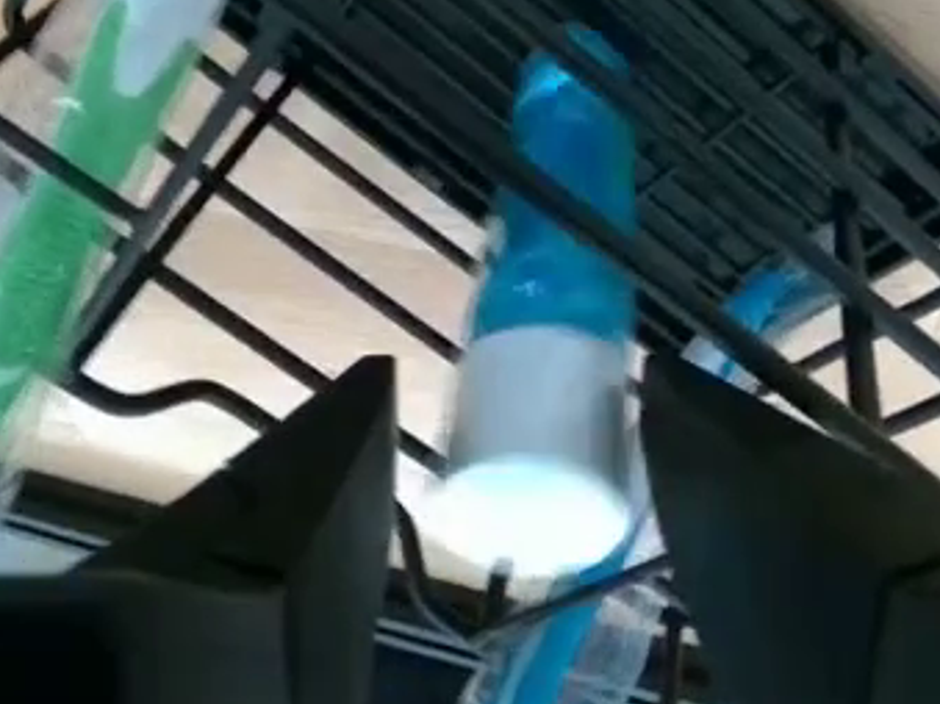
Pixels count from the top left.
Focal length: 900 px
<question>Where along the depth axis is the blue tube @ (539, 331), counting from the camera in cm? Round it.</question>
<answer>The blue tube @ (539, 331) appears at a camera distance of 11 cm.</answer>
